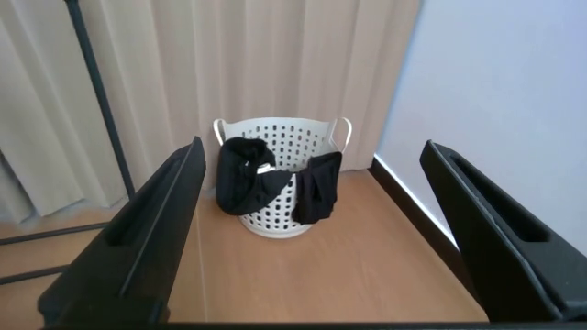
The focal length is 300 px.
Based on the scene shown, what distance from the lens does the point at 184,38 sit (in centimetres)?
88.5

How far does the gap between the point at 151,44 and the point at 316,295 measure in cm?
94.1

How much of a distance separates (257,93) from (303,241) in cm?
57.7

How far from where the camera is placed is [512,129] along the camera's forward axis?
0.81m

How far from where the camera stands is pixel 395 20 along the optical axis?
105.5cm

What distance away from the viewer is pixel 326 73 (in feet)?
3.65

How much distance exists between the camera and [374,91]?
121.7cm

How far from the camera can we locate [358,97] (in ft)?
3.97

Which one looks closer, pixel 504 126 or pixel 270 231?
pixel 504 126

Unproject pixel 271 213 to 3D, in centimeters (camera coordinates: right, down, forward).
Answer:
(-6.3, 16.3, 100.0)

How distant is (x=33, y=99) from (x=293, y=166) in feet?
2.99

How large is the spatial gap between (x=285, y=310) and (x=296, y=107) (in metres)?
0.72

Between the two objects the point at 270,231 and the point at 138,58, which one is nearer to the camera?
the point at 138,58

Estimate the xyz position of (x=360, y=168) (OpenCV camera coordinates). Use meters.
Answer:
(0.347, 0.019, 1.478)

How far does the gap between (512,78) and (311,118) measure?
2.201ft

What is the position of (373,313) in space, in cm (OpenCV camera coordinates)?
(25.4, 45.9, 90.6)

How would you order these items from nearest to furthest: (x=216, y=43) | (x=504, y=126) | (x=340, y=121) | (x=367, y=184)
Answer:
(x=504, y=126)
(x=216, y=43)
(x=340, y=121)
(x=367, y=184)

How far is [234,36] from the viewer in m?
0.95

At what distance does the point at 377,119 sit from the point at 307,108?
0.33m

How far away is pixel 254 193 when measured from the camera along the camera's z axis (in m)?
0.83

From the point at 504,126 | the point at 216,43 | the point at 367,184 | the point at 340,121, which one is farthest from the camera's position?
the point at 367,184

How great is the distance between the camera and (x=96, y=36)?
821 mm

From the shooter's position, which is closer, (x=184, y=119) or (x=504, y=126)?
(x=504, y=126)
